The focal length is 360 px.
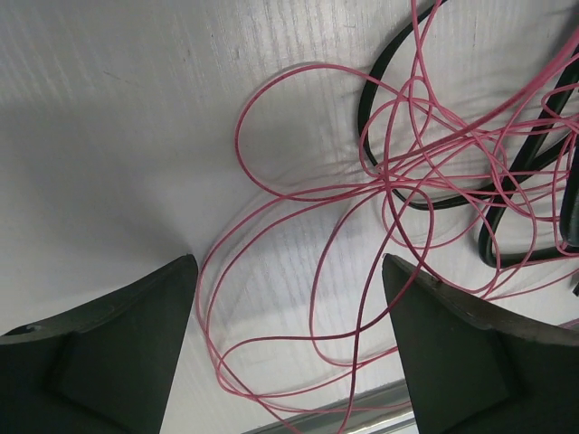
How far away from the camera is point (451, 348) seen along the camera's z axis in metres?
0.086

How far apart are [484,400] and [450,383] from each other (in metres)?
0.016

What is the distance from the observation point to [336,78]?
129mm

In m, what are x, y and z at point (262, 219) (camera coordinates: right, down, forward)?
(-0.012, -0.001, 0.150)

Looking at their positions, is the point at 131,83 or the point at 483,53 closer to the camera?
the point at 131,83

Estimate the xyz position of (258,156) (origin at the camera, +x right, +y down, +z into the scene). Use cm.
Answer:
(-1.3, -2.5, 13.6)

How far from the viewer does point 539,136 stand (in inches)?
6.05

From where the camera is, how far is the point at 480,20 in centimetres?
13.0

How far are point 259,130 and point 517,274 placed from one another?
0.176m

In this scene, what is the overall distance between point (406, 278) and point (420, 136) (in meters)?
0.062

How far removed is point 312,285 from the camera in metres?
0.175

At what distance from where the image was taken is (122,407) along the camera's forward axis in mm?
87

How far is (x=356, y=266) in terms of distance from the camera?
0.576 feet

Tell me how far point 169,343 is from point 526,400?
10.1 centimetres

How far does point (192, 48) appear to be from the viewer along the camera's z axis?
114mm

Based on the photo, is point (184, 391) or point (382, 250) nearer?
point (382, 250)

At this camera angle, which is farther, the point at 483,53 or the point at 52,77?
the point at 483,53
